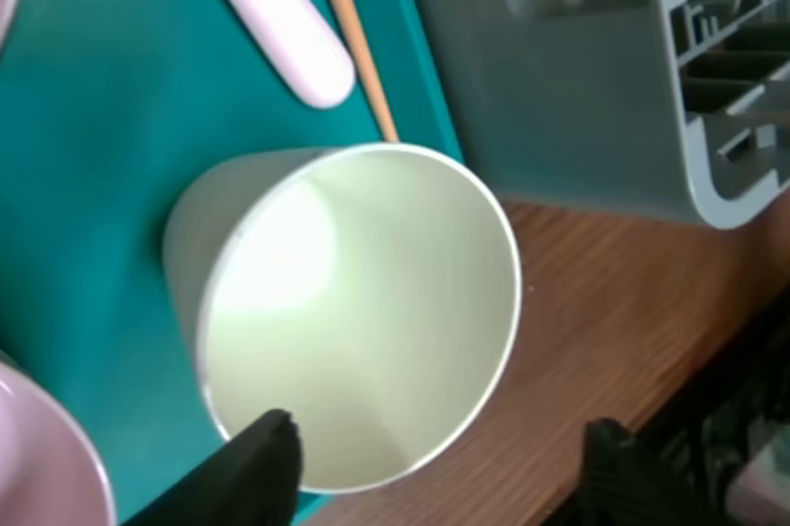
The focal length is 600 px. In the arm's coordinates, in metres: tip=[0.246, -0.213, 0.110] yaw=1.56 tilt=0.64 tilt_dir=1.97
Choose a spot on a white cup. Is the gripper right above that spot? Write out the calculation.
White cup: pixel (344, 273)
Spot straight below the gripper: (243, 276)
Offset right in the image ≈ 0.027 m
Offset up in the image ≈ 0.000 m
Image right, in the arm's axes = (cos(yaw), sin(yaw)) = (cos(1.56), sin(1.56)) = (0.011, 1.000)
Image up, in the arm's axes = (-sin(yaw), cos(yaw)) = (-1.000, 0.011)
Move = offset right × image right + offset up × image up = 0.027 × (0.011, 1.000) + 0.000 × (-1.000, 0.011) = (0.000, 0.027) m
Goal = tip + move = (0.246, -0.213) + (0.000, 0.027) = (0.246, -0.186) m
Length of the move = √(0.000² + 0.027²) = 0.027 m
Lined up (within 0.02 m)? 0.027 ≥ 0.02, so no
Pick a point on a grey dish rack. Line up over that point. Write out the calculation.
Grey dish rack: pixel (666, 63)
Spot straight below the gripper: (243, 276)
Offset right in the image ≈ 0.079 m
Offset up in the image ≈ 0.063 m
Image right, in the arm's axes = (cos(yaw), sin(yaw)) = (cos(1.56), sin(1.56)) = (0.011, 1.000)
Image up, in the arm's axes = (-sin(yaw), cos(yaw)) = (-1.000, 0.011)
Move = offset right × image right + offset up × image up = 0.079 × (0.011, 1.000) + 0.063 × (-1.000, 0.011) = (-0.062, 0.080) m
Goal = tip + move = (0.246, -0.213) + (-0.062, 0.080) = (0.184, -0.133) m
Length of the move = √((-0.062)² + 0.080²) = 0.101 m
Lined up to begin with (within 0.02 m)? 0.101 ≥ 0.02, so no
